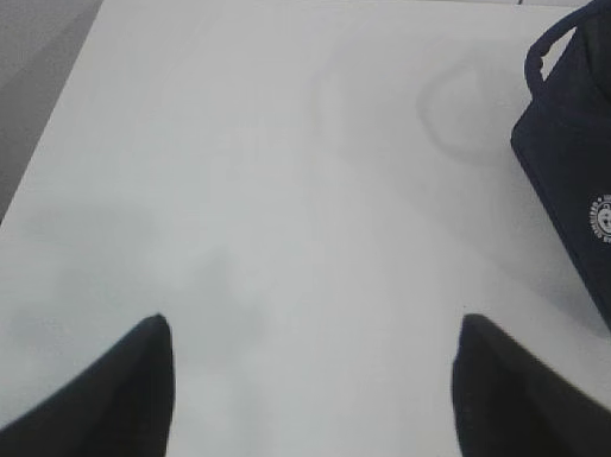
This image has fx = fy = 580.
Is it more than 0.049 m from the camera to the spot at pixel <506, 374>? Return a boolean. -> true
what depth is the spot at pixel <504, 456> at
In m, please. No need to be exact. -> 0.10 m
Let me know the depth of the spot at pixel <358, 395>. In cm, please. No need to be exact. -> 33 cm
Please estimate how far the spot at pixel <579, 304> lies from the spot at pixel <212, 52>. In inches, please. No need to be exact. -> 14 in
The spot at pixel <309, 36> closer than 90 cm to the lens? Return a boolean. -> true
